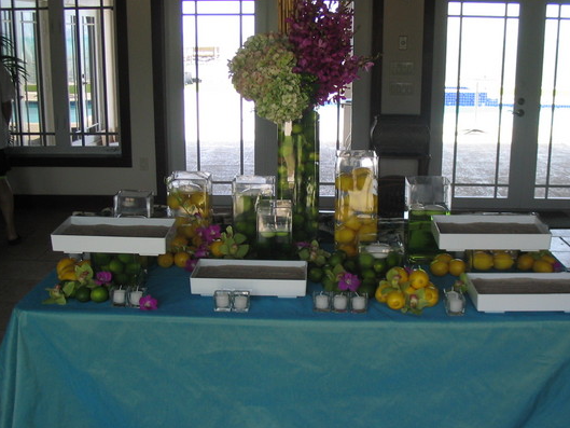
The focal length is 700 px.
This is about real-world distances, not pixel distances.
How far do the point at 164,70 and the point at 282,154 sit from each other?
3.99m

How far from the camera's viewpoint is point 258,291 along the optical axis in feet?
6.74

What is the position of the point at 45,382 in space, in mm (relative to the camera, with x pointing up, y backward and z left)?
(-474, -2013, 676)

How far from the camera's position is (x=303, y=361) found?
1.98 m

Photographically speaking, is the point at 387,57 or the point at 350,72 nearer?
the point at 350,72

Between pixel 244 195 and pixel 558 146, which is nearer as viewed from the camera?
pixel 244 195

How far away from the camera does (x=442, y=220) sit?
2.32 metres

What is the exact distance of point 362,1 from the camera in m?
5.96

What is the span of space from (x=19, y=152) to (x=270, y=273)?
4.90 meters

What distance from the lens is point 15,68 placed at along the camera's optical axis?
6044mm

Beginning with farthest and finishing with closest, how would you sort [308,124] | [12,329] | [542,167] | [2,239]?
[542,167] > [2,239] > [308,124] > [12,329]

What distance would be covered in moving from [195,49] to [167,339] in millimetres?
4586

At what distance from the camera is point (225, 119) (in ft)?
20.6

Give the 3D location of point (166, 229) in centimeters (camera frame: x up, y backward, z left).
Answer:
(-5, -225, 38)

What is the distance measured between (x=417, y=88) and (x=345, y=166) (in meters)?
3.83

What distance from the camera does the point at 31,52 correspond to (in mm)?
6226

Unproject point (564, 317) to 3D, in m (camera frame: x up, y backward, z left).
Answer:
(-0.29, -1.94, -0.77)

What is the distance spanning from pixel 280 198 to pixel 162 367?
772mm

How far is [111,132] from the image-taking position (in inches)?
253

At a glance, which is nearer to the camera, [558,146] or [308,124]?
[308,124]

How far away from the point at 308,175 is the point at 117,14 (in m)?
4.15

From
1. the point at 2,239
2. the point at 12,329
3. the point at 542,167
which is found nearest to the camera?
the point at 12,329

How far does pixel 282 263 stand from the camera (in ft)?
7.19
